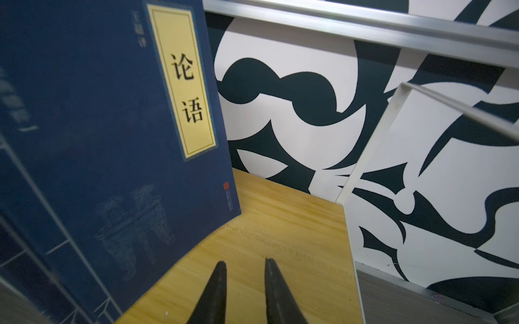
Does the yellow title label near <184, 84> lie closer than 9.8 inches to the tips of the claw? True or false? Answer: True
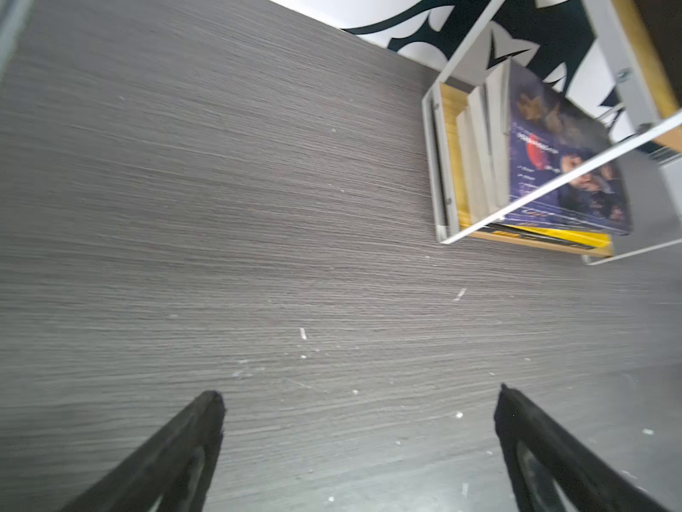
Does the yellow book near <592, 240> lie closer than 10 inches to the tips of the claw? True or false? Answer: False
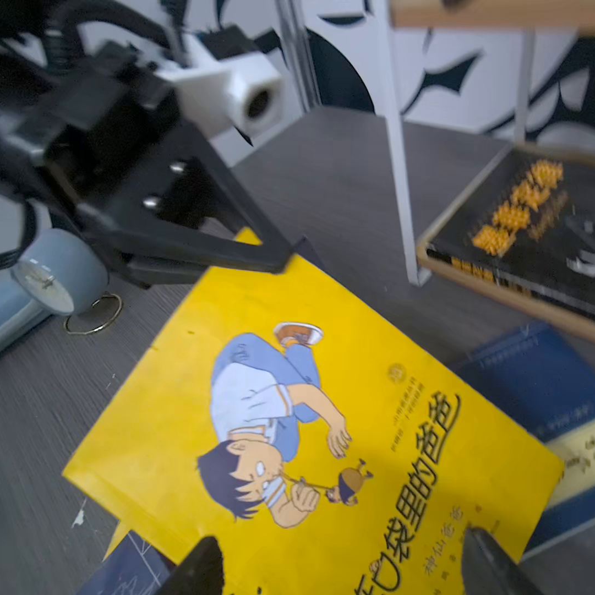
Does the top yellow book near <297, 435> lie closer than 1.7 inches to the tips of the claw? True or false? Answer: False
